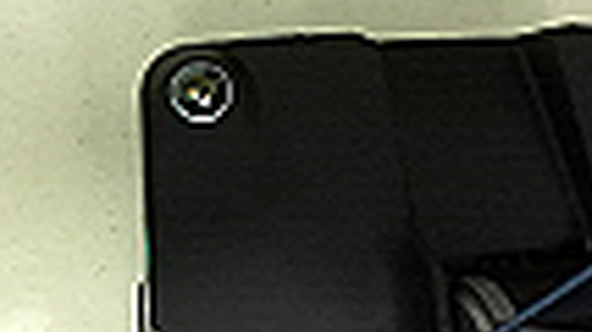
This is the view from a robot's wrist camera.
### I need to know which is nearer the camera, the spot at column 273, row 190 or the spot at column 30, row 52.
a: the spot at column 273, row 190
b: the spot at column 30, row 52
a

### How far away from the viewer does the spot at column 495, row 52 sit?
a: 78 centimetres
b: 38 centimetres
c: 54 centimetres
c

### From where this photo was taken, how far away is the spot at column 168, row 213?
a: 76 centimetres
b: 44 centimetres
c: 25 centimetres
b

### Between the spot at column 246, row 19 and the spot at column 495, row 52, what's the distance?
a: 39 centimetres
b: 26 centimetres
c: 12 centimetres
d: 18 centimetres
a

